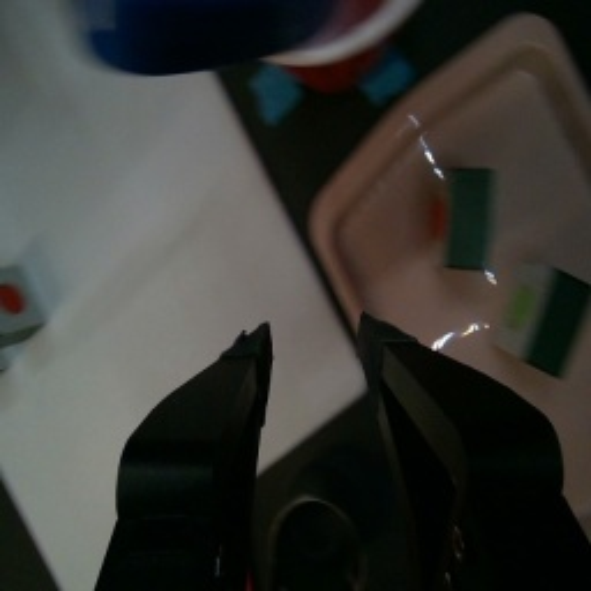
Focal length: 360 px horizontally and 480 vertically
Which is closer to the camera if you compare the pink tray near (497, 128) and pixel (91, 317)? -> the pink tray near (497, 128)
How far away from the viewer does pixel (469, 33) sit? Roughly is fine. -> 0.20 meters
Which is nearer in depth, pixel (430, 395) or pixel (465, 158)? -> pixel (430, 395)
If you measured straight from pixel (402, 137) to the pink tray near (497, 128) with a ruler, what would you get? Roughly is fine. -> 0.05 meters
